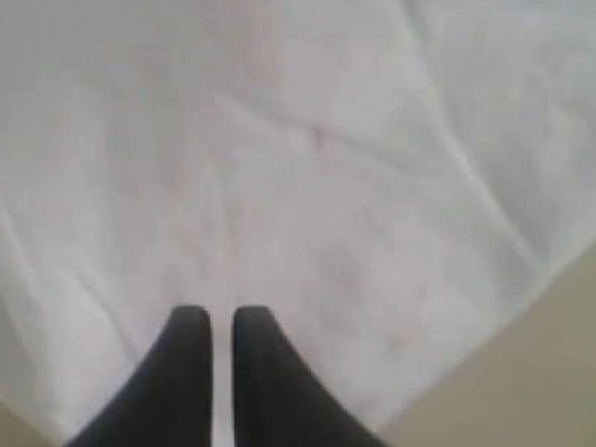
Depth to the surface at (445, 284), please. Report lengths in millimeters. 193 millimeters.
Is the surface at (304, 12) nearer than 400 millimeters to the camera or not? Yes.
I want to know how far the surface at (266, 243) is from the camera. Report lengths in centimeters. 17.7 centimeters.
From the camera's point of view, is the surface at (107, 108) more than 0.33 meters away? No.
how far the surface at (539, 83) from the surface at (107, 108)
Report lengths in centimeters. 10.6 centimeters.
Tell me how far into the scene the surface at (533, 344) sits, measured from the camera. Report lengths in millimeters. 213 millimeters.
